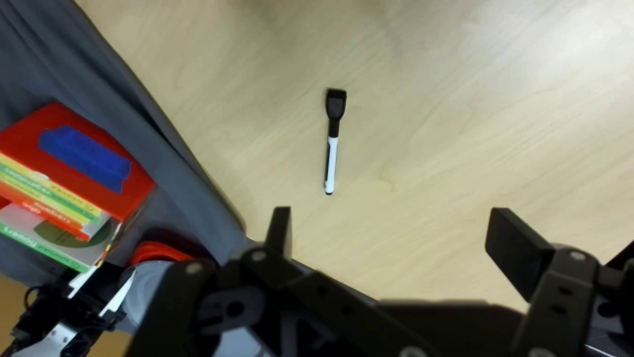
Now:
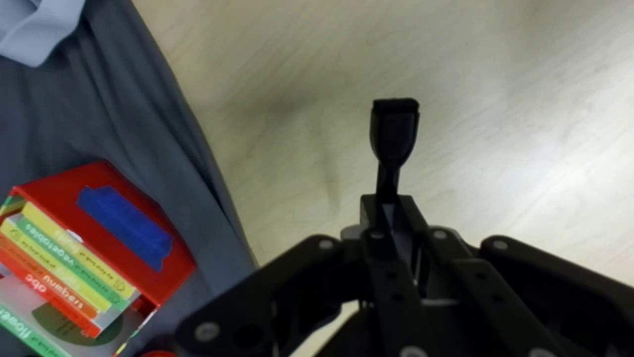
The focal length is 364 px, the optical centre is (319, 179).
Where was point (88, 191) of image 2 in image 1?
[46, 133]
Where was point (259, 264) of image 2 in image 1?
[210, 176]
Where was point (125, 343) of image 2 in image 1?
[109, 244]
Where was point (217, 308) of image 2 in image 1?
on the gripper
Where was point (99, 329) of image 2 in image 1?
[88, 235]
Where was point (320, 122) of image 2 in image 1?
[229, 53]
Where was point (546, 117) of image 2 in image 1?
[435, 33]
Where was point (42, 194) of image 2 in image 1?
[7, 143]
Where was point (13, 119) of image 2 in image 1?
out of view
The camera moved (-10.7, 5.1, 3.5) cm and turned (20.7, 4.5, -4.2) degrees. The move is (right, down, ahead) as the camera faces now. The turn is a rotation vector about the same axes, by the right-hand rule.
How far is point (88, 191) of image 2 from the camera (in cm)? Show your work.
In image 1: (46, 133)
Lens distortion: small
With the camera's turn undone = (46, 133) rotated by (-20.7, -4.5, 4.2) degrees = (-5, 245)
Disparity in x = -5 - 88 = -93 px
Pixels from centre = -5 - 319 = -324 px
Depth = (focal length × move right - pixels from centre × move ahead) / disparity = (364 × (-10.7) - (-324) × 3.5) / (-93) = (-3894.8 - (-1134)) / (-93) = -2760.8 / (-93) = 29.7 cm
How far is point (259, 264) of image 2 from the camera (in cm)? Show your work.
In image 1: (210, 176)
Lens distortion: small
With the camera's turn undone = (210, 176) rotated by (-20.7, -4.5, 4.2) degrees = (165, 305)
Disparity in x = 165 - 259 = -94 px
Pixels from centre = 165 - 319 = -154 px
Depth = (focal length × move right - pixels from centre × move ahead) / disparity = (364 × (-10.7) - (-154) × 3.5) / (-94) = (-3894.8 - (-539)) / (-94) = -3355.8 / (-94) = 35.7 cm
